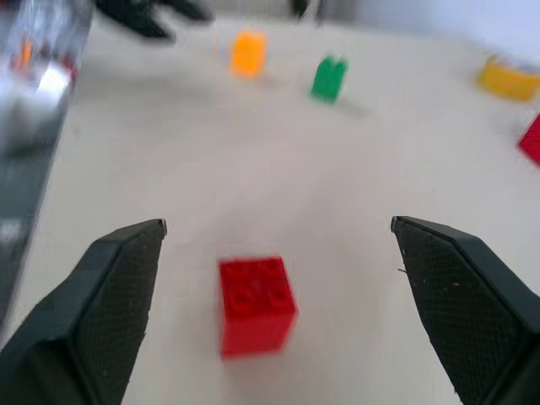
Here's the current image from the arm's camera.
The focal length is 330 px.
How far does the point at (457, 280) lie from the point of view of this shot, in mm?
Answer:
The point at (457, 280) sits about 71 mm away.
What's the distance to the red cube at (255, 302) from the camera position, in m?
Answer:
0.140 m.
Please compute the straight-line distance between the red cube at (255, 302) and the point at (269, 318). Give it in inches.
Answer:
That's roughly 0.3 in.
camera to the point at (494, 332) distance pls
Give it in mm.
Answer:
It's 62 mm away.
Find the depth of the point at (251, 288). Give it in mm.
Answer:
Close to 146 mm.
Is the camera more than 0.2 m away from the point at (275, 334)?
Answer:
No
